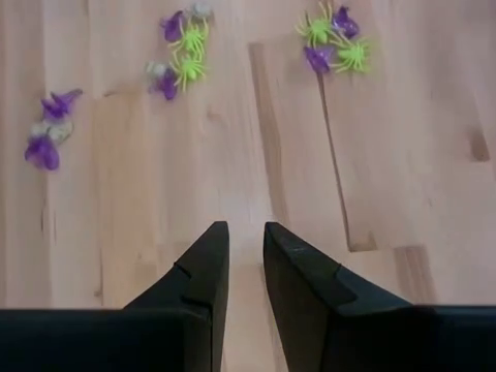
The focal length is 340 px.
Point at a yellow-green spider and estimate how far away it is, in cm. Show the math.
Position in the image: (187, 66)
Endpoints: (177, 75), (203, 66)
Size in pixels = sqrt((203 - 177)^2 + (75 - 66)^2) = 28 px
Physical size: about 2.1 cm
Depth = focal length * physical size / size in pixels = 340 * 2.1 / 28 = 25.5 cm
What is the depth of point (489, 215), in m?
0.190
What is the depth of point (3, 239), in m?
0.275
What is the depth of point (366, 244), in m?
0.204
